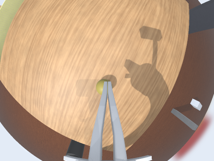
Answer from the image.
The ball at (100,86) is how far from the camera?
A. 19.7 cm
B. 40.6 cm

A

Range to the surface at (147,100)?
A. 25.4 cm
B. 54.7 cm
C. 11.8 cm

A

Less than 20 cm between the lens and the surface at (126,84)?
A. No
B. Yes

A

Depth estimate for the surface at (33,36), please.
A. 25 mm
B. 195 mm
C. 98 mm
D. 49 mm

B

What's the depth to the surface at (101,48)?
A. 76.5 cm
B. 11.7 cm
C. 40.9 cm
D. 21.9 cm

D

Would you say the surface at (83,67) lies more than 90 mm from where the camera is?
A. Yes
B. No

A

